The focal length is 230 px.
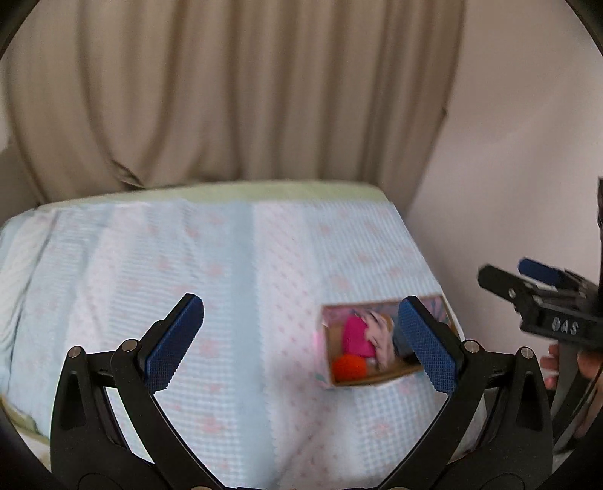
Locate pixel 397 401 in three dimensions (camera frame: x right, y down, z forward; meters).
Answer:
(0.232, 0.410, 0.415)

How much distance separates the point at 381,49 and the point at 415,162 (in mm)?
482

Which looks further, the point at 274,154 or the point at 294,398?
the point at 274,154

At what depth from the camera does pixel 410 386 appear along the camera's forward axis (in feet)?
1.442

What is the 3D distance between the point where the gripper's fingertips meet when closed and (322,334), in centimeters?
38.8

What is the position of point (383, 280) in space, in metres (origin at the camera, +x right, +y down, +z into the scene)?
(0.250, 0.147, 0.663)

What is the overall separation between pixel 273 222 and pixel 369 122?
1.772 feet

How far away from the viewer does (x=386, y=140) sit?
0.834 meters

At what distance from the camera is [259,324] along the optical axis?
0.544 m

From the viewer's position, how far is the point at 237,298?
0.586 metres

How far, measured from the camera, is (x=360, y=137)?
83.8cm

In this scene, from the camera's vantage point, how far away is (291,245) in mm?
728

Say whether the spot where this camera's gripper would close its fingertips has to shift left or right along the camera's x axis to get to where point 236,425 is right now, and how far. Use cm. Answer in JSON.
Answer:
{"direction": "left", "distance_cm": 14.0}

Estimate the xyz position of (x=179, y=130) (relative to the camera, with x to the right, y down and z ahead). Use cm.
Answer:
(-45.0, -37.2, 71.7)

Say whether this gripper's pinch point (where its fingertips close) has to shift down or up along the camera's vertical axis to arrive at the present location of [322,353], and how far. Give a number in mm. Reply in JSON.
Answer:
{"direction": "down", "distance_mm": 221}

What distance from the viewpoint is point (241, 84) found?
0.666m

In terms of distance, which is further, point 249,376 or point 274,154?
point 274,154

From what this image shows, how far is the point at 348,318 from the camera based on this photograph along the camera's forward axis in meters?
0.512

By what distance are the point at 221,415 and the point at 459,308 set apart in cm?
84.8

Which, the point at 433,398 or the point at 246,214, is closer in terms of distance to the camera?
the point at 433,398

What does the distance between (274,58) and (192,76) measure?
283 millimetres

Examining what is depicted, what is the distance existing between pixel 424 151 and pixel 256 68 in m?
0.716

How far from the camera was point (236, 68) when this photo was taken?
61.7cm

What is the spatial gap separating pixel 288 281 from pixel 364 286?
0.220 meters

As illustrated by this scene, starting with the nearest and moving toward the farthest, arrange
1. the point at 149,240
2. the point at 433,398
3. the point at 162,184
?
the point at 433,398 < the point at 149,240 < the point at 162,184

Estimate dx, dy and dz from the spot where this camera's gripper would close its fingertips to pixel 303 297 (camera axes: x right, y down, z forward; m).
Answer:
(0.008, 0.144, 0.479)

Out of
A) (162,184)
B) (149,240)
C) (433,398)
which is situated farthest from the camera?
(162,184)
